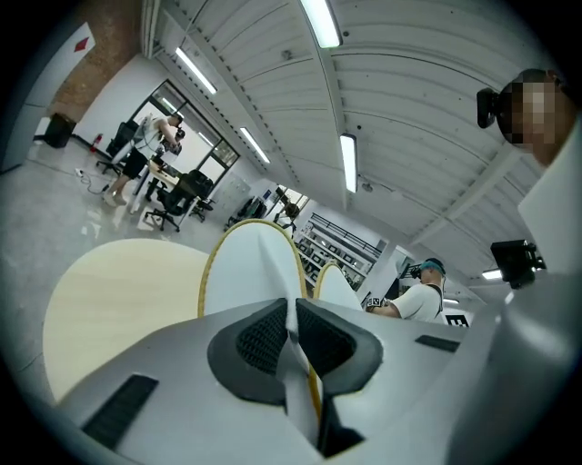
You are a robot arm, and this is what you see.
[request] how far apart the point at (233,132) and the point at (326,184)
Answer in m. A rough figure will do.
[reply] 3.5 metres
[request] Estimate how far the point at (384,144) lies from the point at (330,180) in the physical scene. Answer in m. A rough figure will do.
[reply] 1.8 metres
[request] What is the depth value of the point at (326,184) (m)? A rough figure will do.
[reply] 3.7 metres
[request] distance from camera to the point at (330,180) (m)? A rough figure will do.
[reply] 3.3 metres
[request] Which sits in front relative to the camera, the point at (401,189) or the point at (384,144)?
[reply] the point at (384,144)
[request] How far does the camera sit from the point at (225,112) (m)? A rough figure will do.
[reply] 2.9 metres
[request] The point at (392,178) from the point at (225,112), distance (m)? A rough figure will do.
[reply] 4.4 metres
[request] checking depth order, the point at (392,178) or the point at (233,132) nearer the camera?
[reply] the point at (392,178)
